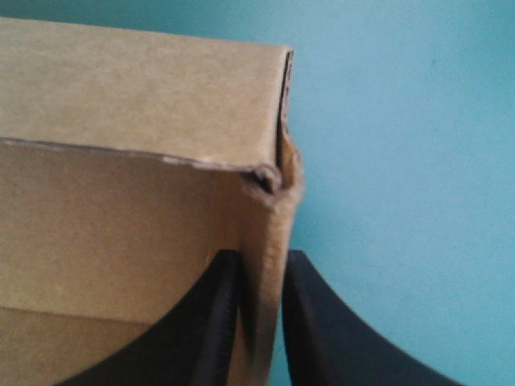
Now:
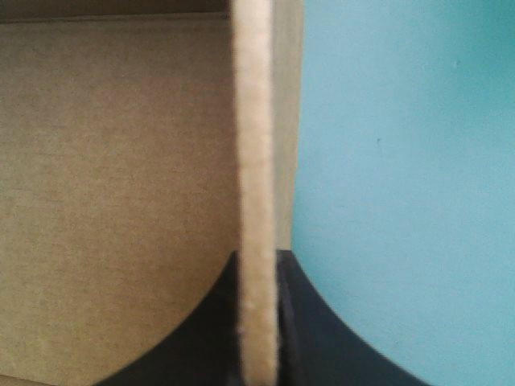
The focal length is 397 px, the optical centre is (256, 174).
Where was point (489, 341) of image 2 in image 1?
[488, 299]
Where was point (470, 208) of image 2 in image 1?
[499, 155]
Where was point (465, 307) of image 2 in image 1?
[470, 262]
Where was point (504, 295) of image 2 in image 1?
out of view
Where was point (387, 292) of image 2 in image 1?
[388, 236]
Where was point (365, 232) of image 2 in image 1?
[375, 168]
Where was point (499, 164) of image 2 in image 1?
out of view
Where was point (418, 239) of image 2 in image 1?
[434, 182]
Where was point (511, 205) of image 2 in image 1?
out of view
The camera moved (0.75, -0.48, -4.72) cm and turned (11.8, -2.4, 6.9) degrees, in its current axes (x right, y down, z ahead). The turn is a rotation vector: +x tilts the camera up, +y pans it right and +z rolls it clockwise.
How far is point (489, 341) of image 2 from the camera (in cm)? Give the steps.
Match in image 1: (488, 299)
Lens distortion: small
With the camera's turn undone = (488, 299) rotated by (-11.8, 2.4, -6.9) degrees = (553, 367)
Shift in x = 553 - 489 = 64 px
Pixels from centre = 553 - 256 = 297 px
Depth = (focal length · move right - pixels from centre · move ahead) / shift = (397 · 0.75 - 297 · (-4.72)) / 64 = (297.75 - (-1401.84)) / 64 = 1699.59 / 64 = 26.6 cm
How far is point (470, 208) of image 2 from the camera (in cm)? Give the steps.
Match in image 1: (499, 155)
Lens distortion: small
With the camera's turn undone = (499, 155) rotated by (-11.8, 2.4, -6.9) degrees = (524, 206)
Shift in x = 524 - 470 = 54 px
Pixels from centre = 524 - 256 = 268 px
Depth = (focal length · move right - pixels from centre · move ahead) / shift = (397 · 0.75 - 268 · (-4.72)) / 54 = (297.75 - (-1264.96)) / 54 = 1562.71 / 54 = 28.9 cm
